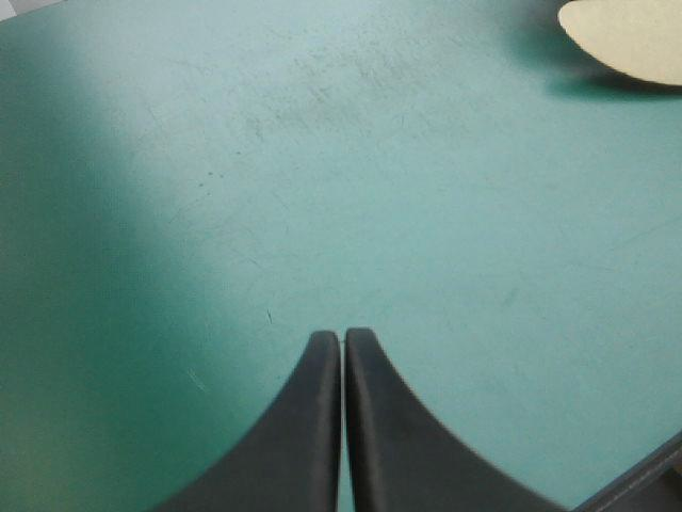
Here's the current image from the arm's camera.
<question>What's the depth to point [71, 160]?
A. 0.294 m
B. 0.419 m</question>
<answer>B</answer>
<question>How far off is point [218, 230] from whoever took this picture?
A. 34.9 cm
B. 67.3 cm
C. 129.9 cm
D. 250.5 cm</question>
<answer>A</answer>
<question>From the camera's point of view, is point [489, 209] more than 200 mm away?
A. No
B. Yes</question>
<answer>B</answer>
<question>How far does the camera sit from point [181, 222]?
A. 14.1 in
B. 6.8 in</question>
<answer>A</answer>
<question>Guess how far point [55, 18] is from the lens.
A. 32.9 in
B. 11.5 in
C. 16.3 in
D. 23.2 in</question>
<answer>D</answer>
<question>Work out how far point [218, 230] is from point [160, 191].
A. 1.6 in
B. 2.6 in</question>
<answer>B</answer>
